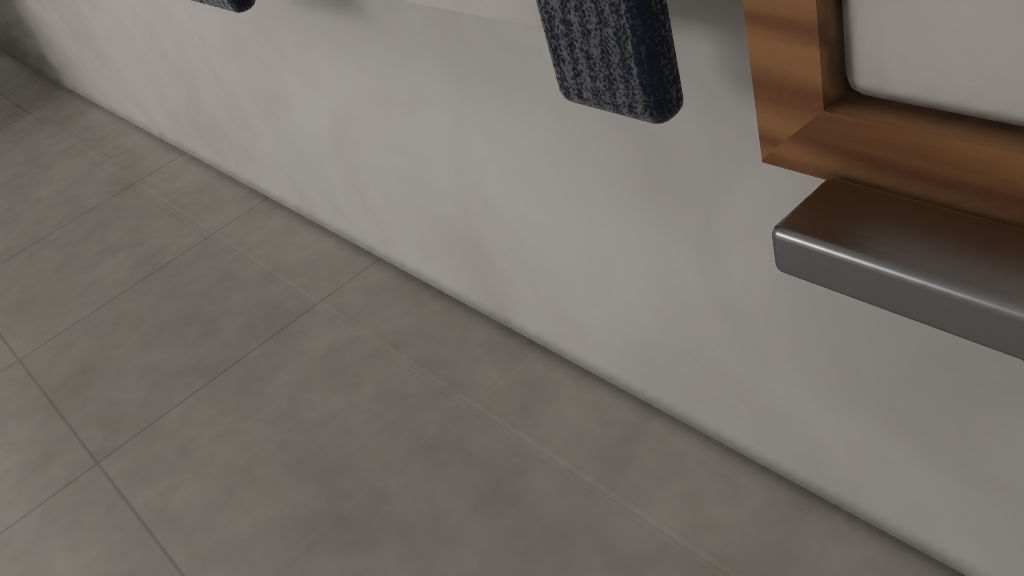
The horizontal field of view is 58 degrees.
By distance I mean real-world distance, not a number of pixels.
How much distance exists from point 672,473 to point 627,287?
0.334 metres

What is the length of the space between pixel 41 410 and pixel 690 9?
188.0cm

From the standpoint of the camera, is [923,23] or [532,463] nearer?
[923,23]

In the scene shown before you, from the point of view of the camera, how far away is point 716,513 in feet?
4.966

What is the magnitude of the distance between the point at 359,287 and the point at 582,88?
137.3 centimetres

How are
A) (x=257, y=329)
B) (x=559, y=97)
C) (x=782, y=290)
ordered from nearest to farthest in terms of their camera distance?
(x=782, y=290) → (x=559, y=97) → (x=257, y=329)

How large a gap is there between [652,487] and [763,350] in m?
0.358

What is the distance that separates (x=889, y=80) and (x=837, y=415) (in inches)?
27.66

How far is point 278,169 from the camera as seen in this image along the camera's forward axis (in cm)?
254.7

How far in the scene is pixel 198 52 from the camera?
2461 mm

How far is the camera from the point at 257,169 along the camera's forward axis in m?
2.691

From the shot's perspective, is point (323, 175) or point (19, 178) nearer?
point (323, 175)

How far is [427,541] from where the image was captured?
1627 millimetres

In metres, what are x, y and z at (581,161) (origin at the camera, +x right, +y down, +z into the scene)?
(0.106, -0.193, 1.423)

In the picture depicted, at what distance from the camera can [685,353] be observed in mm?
1532

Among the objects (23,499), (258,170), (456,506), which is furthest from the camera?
(258,170)

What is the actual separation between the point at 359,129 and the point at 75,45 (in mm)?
2052

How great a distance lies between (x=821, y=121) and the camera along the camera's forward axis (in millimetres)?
783

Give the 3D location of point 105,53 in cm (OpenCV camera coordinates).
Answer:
(-139.4, -80.4, 320.1)

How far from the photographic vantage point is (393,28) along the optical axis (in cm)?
161.0

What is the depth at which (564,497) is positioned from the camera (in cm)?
162.1

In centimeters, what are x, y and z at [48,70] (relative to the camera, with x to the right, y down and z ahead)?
(-205.5, -96.5, 413.9)

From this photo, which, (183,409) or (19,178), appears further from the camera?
(19,178)
